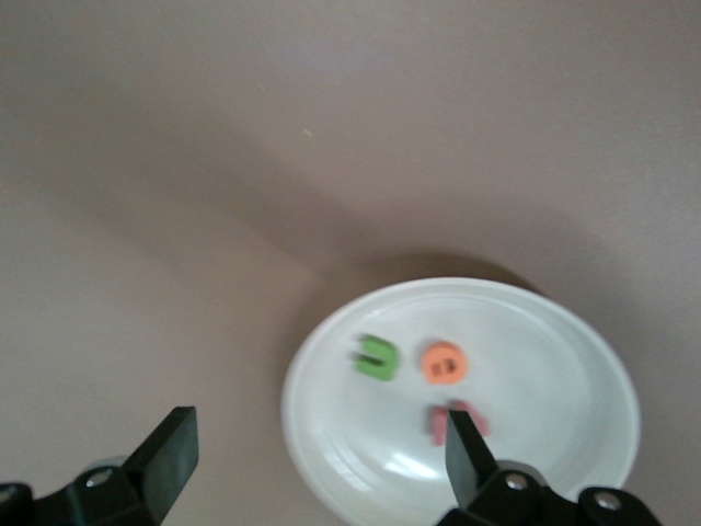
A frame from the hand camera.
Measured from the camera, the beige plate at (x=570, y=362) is 233 mm away.
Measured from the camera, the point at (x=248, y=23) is 212 mm away.
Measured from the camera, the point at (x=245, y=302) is 268 mm away.
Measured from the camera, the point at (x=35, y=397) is 330 mm away.
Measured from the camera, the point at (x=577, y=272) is 227 mm away.
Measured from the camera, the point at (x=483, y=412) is 261 mm away.
